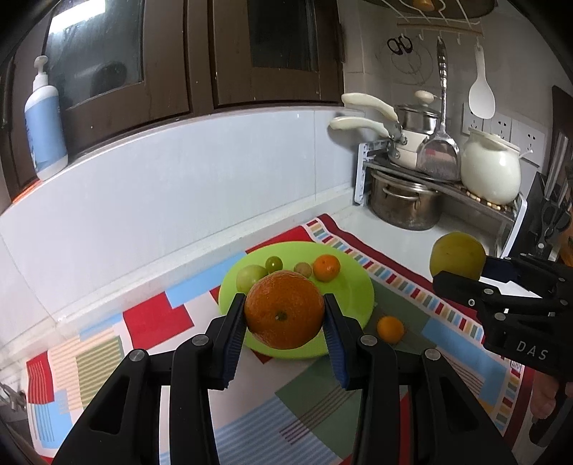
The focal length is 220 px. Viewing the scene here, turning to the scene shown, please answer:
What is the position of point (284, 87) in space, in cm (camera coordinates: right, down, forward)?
(0.1, -32.4, 37.5)

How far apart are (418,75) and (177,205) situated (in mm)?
605

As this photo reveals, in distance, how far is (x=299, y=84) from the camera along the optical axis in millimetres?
392

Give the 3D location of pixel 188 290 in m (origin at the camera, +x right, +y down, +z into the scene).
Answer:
(-0.152, 0.076, 0.324)

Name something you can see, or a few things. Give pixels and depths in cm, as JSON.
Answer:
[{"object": "small orange fruit", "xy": [390, 329], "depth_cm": 22.9}, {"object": "yellow-green pear", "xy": [457, 255], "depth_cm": 12.2}, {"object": "green fruit", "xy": [248, 278], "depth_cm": 28.9}, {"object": "tangerine", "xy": [327, 267], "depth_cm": 31.6}, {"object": "green plate", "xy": [355, 286], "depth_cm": 30.7}, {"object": "patterned mat", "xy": [153, 322], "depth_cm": 27.4}]

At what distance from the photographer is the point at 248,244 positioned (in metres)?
0.394

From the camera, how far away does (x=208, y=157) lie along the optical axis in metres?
0.296

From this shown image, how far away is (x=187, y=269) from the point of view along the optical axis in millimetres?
334

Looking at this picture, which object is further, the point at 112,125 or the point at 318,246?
the point at 318,246

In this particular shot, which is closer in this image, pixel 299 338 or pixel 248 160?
pixel 299 338

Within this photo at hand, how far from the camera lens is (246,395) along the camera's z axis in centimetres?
19.7

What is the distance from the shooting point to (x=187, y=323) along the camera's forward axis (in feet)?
0.917

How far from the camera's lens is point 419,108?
1.129ft

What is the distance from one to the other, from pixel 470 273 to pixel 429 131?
38.4 cm

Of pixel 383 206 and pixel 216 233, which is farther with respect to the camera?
pixel 383 206

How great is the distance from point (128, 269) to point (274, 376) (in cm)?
26.6

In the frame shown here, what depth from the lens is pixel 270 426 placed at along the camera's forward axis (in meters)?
0.167

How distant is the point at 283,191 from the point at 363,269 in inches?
8.25
